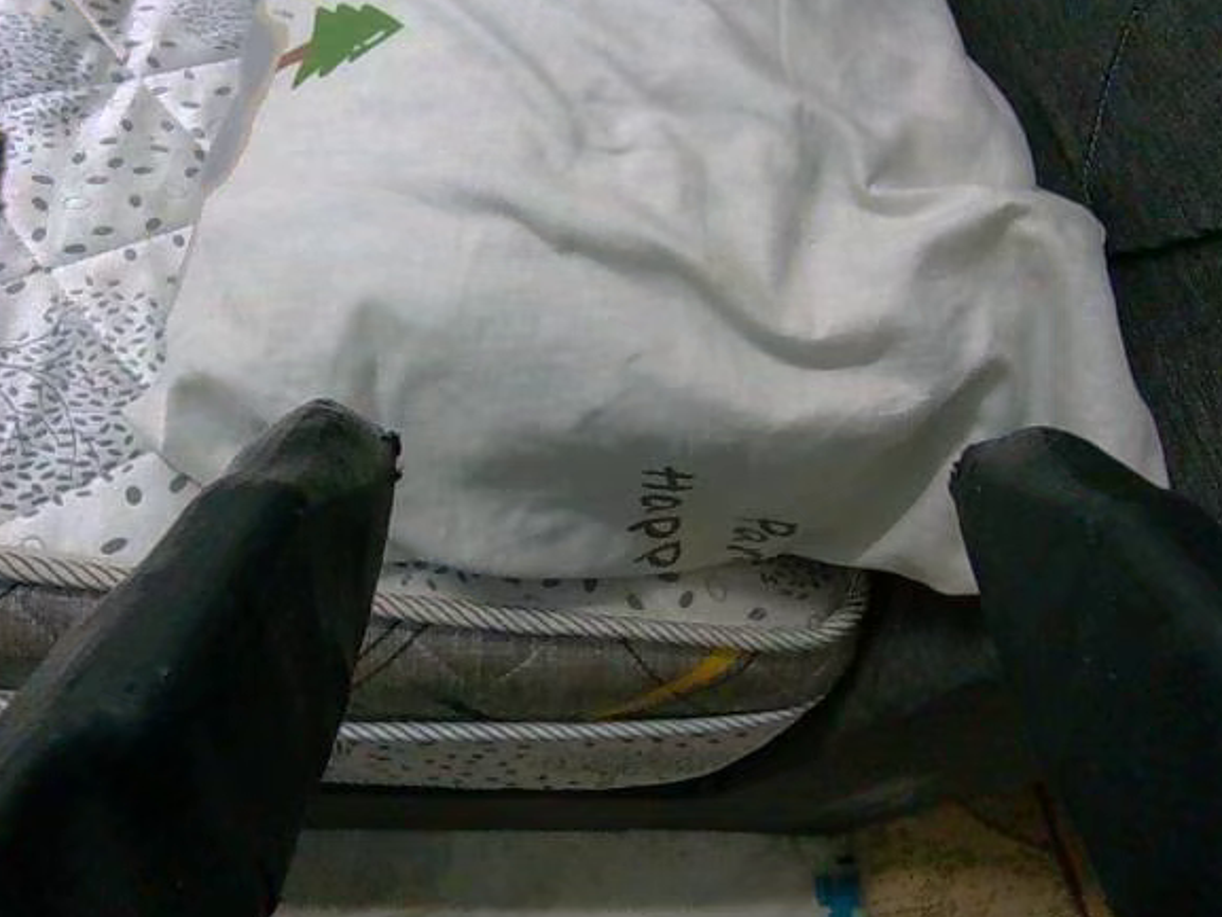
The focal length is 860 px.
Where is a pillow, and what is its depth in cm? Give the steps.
Pixel: (676, 240)
Opposite edges: (200, 227), (1099, 259)
Apparent span = sqrt((1099 - 200)**2 + (259 - 227)**2) = 900 px
Actual span ~ 31.0 cm
Distance = focal length * actual span / apparent span = 860 * 31.0 / 900 = 29.6 cm
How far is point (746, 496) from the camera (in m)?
0.314
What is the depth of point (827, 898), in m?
0.743
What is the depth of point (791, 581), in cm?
39.4
